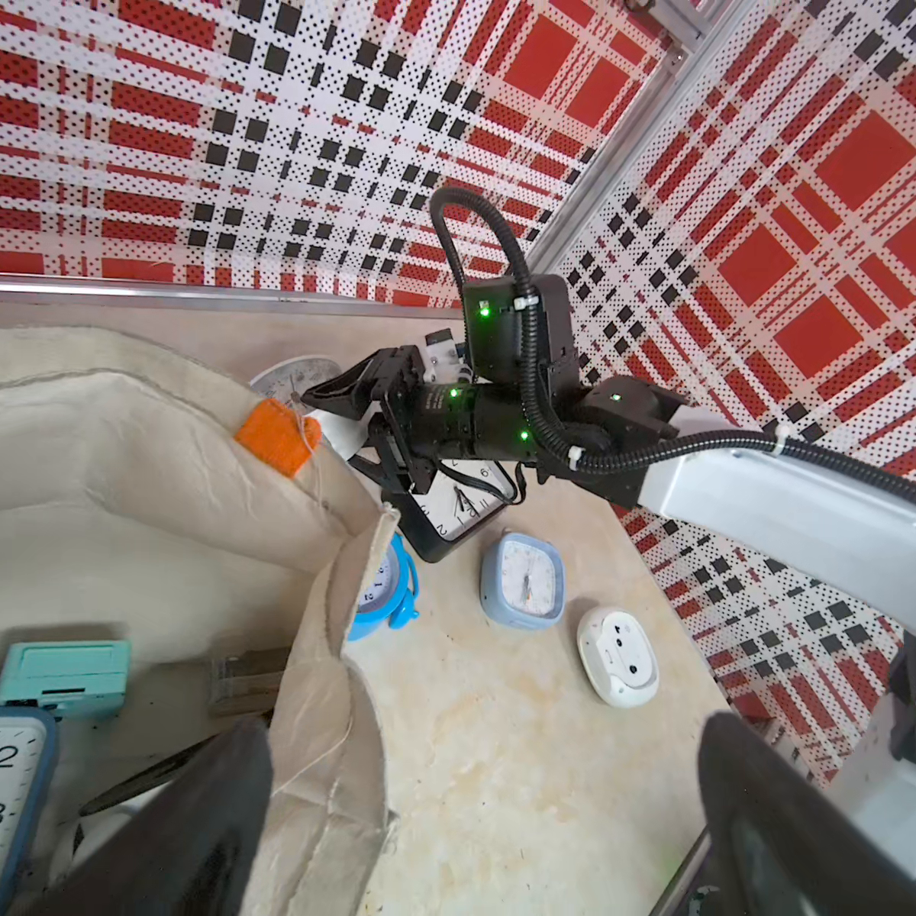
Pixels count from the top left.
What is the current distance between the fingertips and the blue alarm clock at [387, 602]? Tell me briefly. 38.9 cm away.
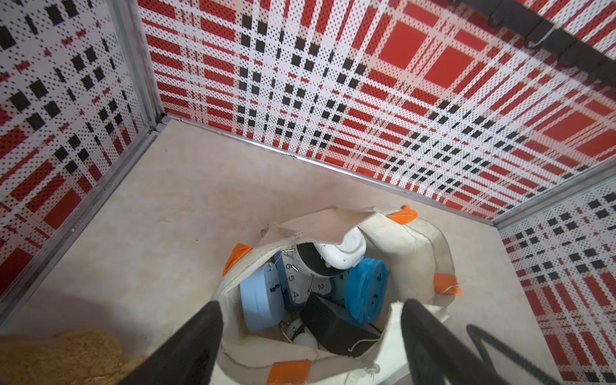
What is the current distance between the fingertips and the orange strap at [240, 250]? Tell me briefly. 18.1 cm away.
